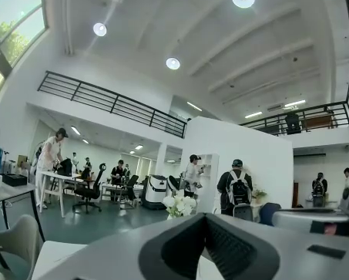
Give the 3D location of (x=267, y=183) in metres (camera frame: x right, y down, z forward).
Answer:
(1.808, 0.828, 1.702)

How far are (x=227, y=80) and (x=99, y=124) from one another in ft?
19.160

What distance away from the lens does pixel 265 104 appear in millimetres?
5568

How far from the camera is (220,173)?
2.777 m

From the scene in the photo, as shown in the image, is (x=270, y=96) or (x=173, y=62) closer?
(x=173, y=62)

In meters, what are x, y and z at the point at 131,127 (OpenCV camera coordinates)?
(-1.542, -0.452, 4.212)

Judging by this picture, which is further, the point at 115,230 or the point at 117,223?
the point at 117,223

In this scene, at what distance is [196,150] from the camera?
12.912ft

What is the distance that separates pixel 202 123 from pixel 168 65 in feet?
8.236

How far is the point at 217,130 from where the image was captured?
335.7 cm

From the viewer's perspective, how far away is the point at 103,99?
4064mm

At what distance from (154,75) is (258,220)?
6.244m

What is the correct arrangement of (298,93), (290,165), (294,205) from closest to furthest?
(290,165) < (294,205) < (298,93)

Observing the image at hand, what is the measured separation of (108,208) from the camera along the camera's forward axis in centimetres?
271.8

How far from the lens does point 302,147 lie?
7.040ft

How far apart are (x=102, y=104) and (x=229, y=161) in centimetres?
456.5

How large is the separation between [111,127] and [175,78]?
370.6cm

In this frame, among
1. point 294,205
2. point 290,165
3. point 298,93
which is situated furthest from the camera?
point 298,93

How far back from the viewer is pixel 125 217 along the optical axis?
7.880ft

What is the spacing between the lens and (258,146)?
211.4cm

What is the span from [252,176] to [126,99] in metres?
4.845

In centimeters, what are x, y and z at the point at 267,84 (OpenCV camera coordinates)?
(447.2, -301.4, 445.3)
